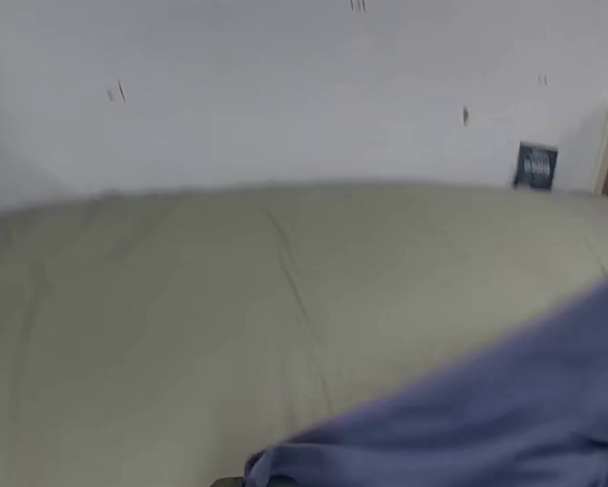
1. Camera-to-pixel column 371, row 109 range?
about 103.2 centimeters
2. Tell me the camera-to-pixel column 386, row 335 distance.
about 58.4 centimeters
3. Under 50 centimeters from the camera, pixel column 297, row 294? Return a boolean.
false
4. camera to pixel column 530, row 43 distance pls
about 97.2 centimeters
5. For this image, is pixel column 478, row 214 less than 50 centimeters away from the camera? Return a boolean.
false
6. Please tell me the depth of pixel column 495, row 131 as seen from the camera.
about 109.3 centimeters
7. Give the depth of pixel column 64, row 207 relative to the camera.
about 103.6 centimeters
